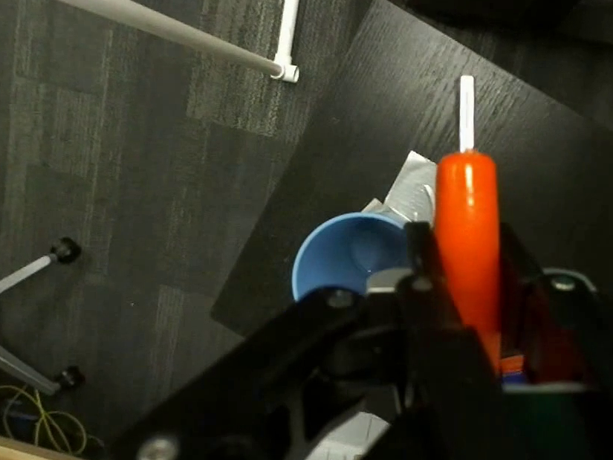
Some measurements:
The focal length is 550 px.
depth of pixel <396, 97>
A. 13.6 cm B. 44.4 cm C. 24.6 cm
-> B
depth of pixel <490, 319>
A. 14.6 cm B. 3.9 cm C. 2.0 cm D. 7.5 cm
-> A
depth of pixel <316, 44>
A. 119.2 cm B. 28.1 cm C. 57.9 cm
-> A
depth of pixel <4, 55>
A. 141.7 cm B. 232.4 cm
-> A
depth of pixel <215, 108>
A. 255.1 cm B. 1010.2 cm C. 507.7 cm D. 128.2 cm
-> D
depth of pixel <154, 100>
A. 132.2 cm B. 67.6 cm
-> A
